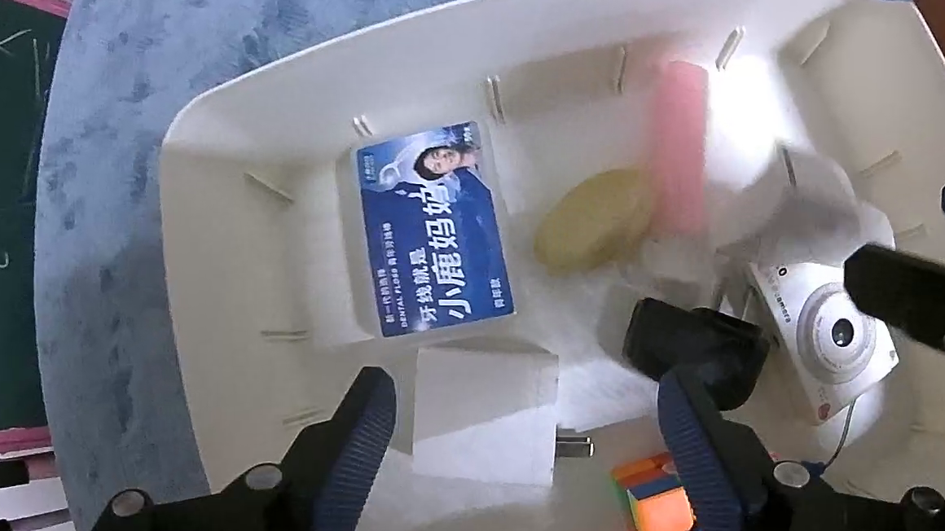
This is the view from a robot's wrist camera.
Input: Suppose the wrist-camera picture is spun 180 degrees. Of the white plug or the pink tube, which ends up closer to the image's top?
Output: the white plug
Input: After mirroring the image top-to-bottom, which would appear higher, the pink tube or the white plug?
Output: the white plug
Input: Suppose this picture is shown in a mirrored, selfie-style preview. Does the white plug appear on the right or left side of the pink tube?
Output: right
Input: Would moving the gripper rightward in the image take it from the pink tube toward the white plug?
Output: no
